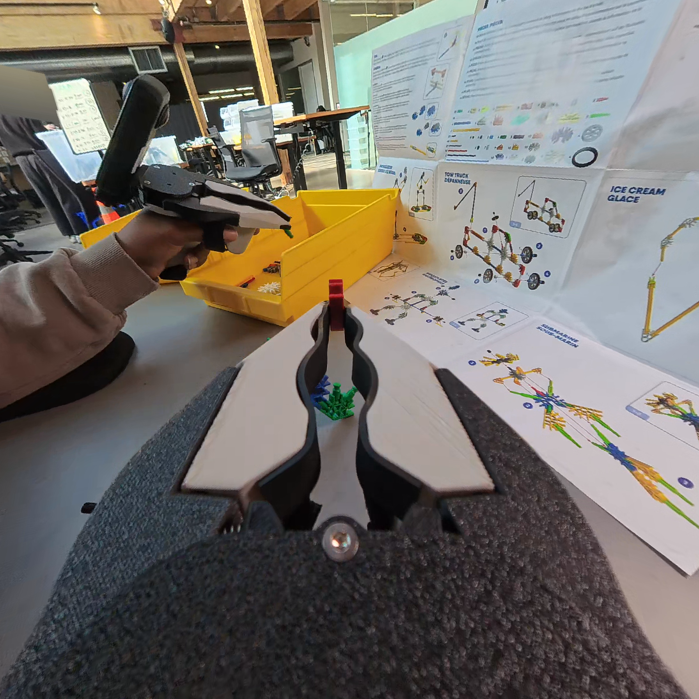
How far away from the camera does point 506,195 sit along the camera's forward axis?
0.349 meters

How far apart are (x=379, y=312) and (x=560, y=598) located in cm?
35.9

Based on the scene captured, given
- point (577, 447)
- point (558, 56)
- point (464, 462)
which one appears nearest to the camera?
point (464, 462)

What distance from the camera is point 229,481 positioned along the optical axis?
65 mm

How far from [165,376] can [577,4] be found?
0.523 meters

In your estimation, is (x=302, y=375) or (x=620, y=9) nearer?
(x=302, y=375)

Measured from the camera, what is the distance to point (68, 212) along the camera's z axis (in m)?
2.890

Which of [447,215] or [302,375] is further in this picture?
[447,215]

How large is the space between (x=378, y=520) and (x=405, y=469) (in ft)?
0.503

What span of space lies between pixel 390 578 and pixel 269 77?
582.3 centimetres

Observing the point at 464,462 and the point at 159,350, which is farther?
the point at 159,350

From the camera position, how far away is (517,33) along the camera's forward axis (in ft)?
1.001

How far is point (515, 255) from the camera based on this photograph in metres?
0.365

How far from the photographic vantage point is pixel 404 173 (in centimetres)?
47.3

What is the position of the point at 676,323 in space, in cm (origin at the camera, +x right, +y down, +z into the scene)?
(25.9, -2.1, 25.8)

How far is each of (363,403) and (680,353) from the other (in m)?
0.253

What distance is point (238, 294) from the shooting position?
377 mm

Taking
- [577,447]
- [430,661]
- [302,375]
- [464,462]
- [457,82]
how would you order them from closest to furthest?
[430,661], [464,462], [302,375], [577,447], [457,82]

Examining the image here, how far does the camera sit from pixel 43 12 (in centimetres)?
458.2

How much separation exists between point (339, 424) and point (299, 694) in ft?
0.738

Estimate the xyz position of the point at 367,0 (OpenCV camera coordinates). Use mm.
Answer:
(247, -4931, 4297)

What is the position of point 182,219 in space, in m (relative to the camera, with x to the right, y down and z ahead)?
(-0.185, -0.143, 0.336)

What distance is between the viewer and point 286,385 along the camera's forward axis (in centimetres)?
9.0
